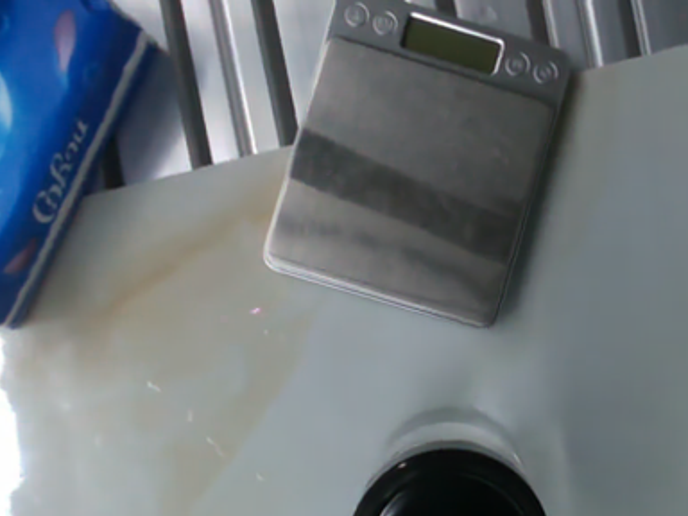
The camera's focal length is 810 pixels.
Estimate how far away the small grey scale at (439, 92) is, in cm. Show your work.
Actual size ≈ 10.2 cm
Edge pixels: (304, 126), (534, 194)
Size in pixels = sqrt((534 - 304)^2 + (194 - 126)^2) = 240 px
Depth = focal length * actual size / size in pixels = 810 * 10.2 / 240 = 34.4 cm
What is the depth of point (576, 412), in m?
0.36
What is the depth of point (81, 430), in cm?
35.5
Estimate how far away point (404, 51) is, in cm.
34.5
